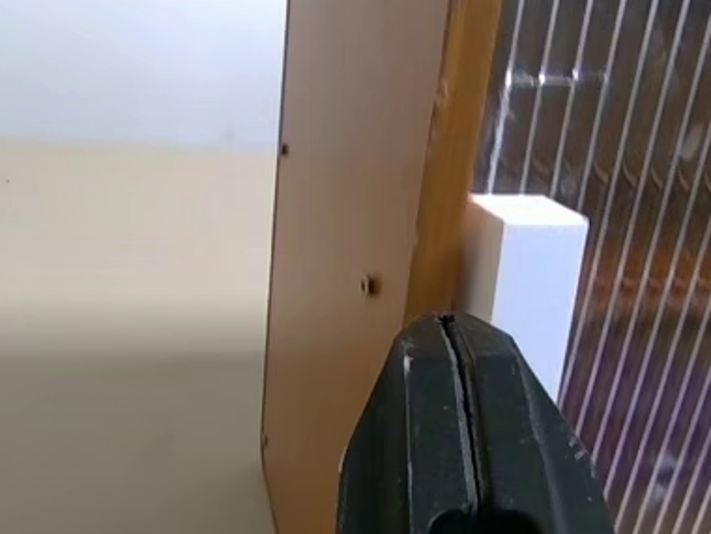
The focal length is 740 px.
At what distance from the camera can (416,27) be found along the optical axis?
4.81 inches

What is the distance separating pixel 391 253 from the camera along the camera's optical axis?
132 millimetres

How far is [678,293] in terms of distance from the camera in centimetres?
15.4

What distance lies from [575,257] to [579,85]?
1.32 inches

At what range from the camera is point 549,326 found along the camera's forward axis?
4.78 inches

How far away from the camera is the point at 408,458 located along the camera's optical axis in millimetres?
68

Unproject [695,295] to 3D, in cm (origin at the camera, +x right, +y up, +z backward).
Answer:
(7.3, -0.6, -15.5)

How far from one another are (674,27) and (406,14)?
5.0cm

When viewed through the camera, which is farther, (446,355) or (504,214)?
(504,214)

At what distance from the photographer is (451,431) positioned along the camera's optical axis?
0.236ft

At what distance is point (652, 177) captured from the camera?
0.465 feet

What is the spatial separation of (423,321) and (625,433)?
0.087m

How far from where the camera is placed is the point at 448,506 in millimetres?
65

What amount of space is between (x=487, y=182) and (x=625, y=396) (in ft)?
0.207

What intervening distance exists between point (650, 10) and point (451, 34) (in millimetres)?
46

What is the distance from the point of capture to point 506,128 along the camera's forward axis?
130 millimetres

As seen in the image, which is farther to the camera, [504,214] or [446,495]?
[504,214]

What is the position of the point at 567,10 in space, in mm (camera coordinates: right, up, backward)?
(37, 44, -127)

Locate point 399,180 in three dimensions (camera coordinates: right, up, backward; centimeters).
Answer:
(0.8, 1.5, -12.8)
